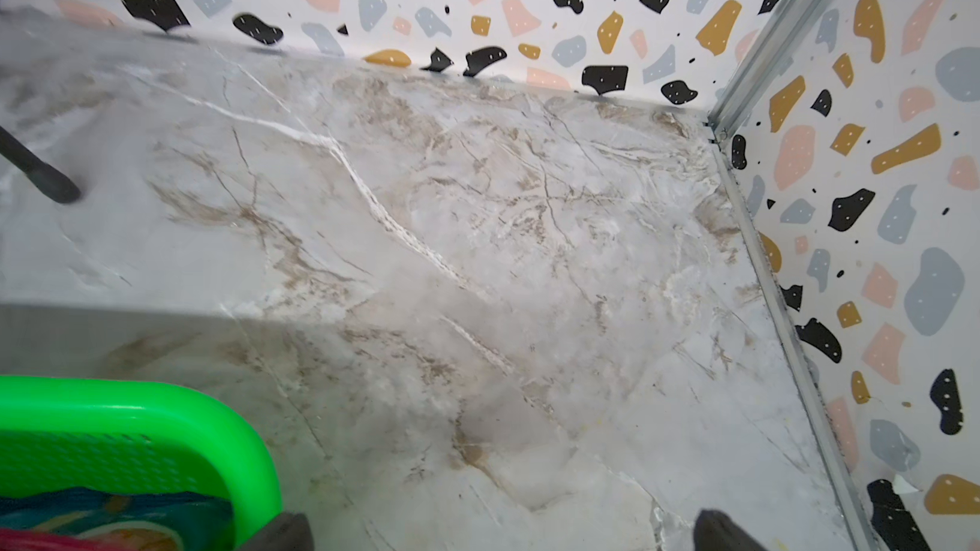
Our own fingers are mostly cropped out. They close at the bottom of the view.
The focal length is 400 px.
the basket at column 122, row 398 forward offset from the fingertips along the gripper's pointing direction:
0.071 m
the basket at column 122, row 398 lateral displacement relative to the gripper:
left 0.161 m
